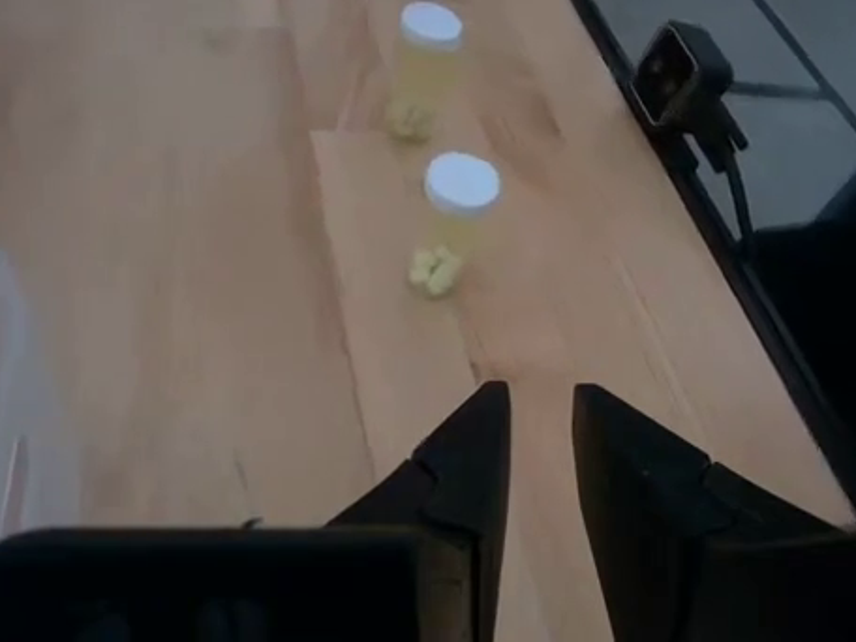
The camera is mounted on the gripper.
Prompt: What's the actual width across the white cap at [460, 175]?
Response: Maybe 1 inch.

